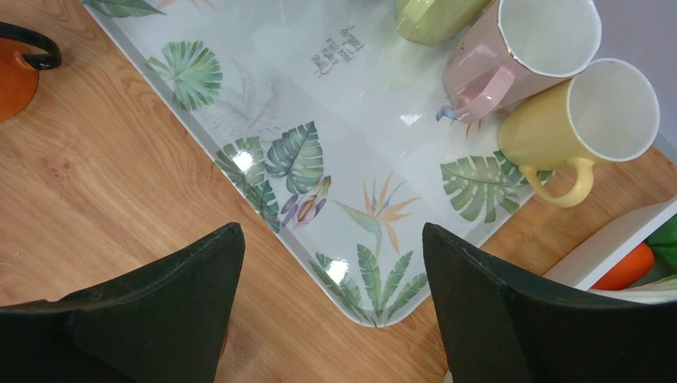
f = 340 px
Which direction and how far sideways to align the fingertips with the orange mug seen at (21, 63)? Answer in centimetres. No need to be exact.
Maybe 26cm to the left.
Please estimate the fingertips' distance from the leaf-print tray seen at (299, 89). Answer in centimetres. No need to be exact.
The gap is 22cm.
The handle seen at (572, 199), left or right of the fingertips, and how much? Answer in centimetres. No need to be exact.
Maybe 19cm to the right.
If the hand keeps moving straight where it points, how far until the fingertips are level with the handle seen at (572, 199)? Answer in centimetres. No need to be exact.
That'd be 8cm.
